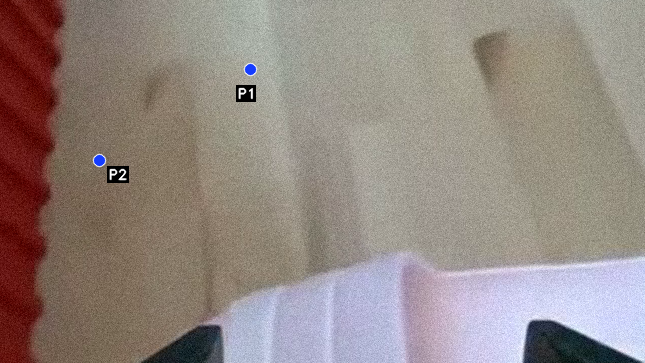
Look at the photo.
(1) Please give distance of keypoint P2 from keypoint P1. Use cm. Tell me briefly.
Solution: They're about 9.0 cm apart.
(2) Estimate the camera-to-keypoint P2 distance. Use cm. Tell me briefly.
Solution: About 33.4 cm from the camera.
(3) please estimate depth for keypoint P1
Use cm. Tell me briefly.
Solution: 33.9 cm.
